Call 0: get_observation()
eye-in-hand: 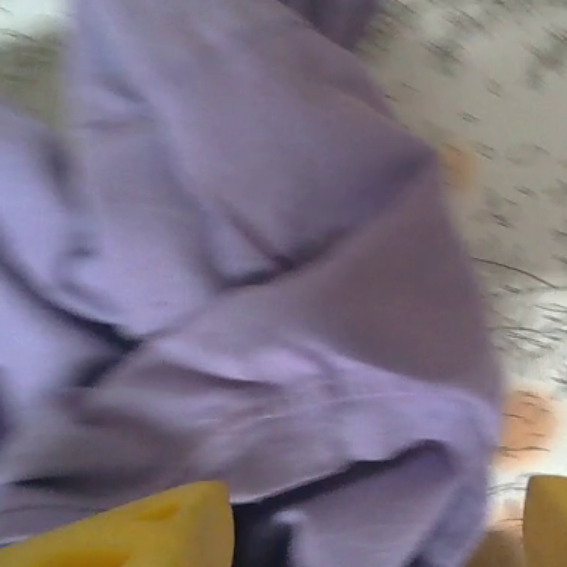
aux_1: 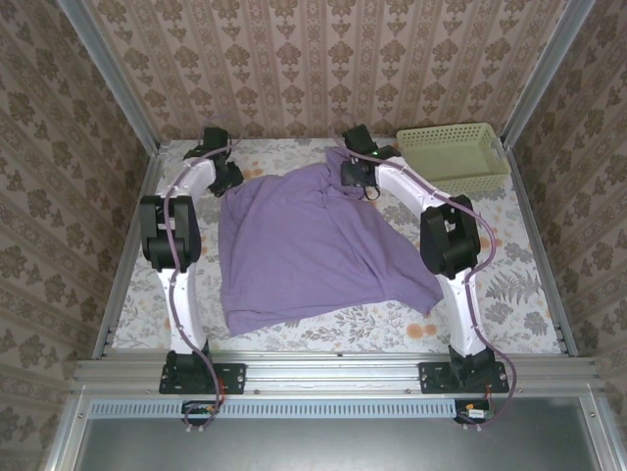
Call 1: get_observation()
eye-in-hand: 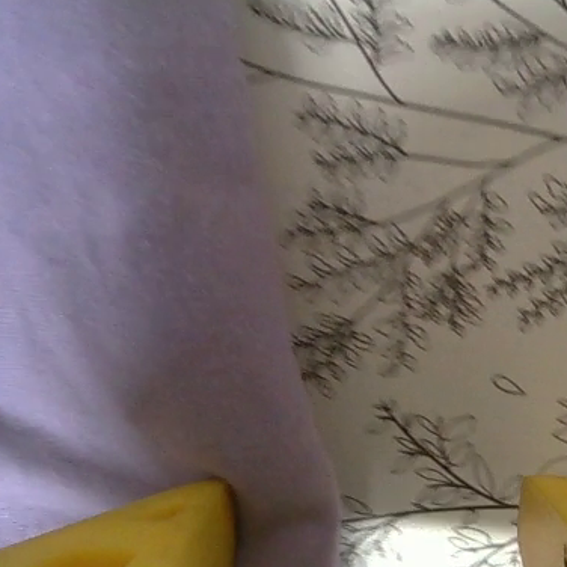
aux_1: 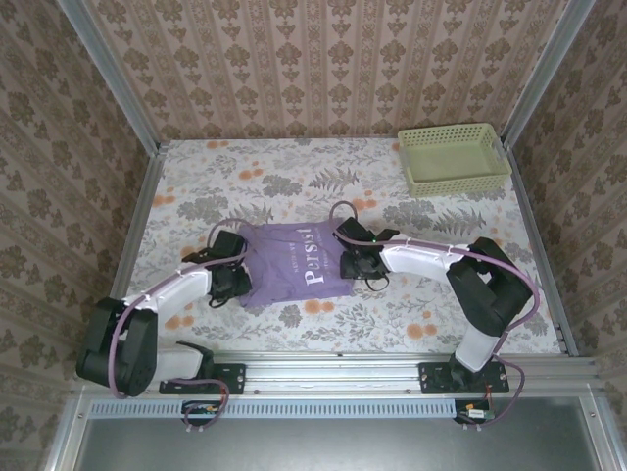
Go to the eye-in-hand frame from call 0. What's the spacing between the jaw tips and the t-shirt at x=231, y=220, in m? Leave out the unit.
0.079

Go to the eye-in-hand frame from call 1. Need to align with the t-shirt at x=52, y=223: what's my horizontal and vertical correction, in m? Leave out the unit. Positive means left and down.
+0.052, -0.041

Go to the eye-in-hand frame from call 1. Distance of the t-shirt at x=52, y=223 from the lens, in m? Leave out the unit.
0.093

